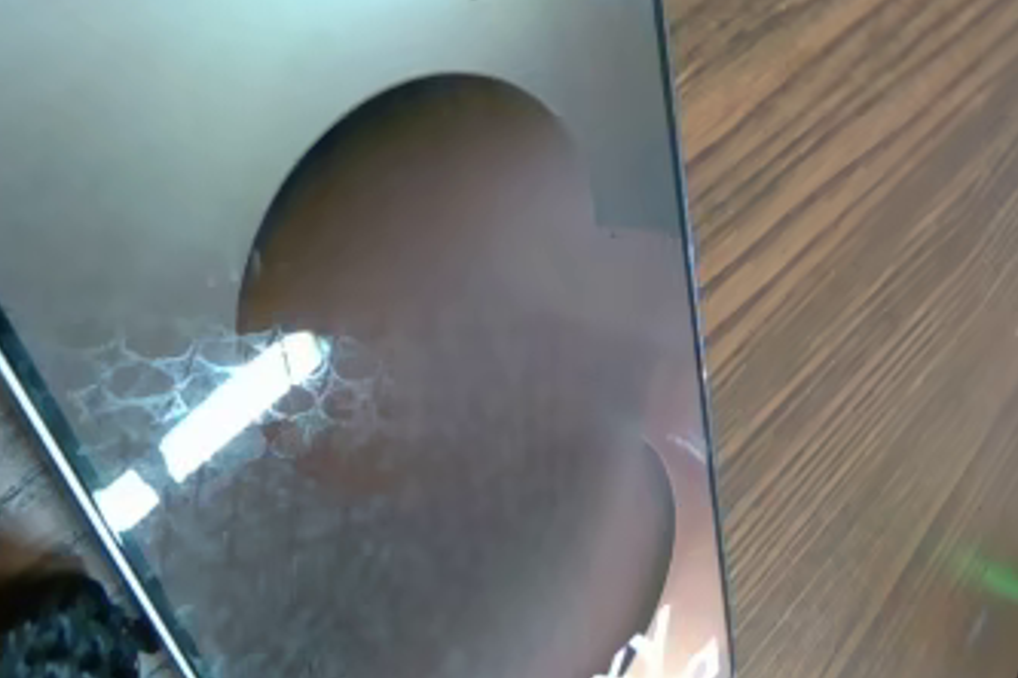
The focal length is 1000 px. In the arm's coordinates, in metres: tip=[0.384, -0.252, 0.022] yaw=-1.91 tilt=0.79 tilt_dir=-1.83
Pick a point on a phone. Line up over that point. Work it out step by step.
Phone: at (227, 19)
Going straight down, the gripper lands at: (403, 497)
Offset right in the image: about -0.014 m
Offset up in the image: about 0.054 m
Image right, in the arm's axes = (cos(yaw), sin(yaw)) = (cos(-1.91), sin(-1.91)) = (-0.333, -0.943)
Image up, in the arm's axes = (-sin(yaw), cos(yaw)) = (0.943, -0.333)
Move = offset right * image right + offset up * image up = -0.014 * (-0.333, -0.943) + 0.054 * (0.943, -0.333) = (0.056, -0.005) m
Target = tip + move = (0.384, -0.252) + (0.056, -0.005) = (0.440, -0.257) m
Distance to move = sqrt(0.056^2 + (-0.005)^2) = 0.056 m
Lined up before moving (within 0.02 m)? 0.056 >= 0.02, so no
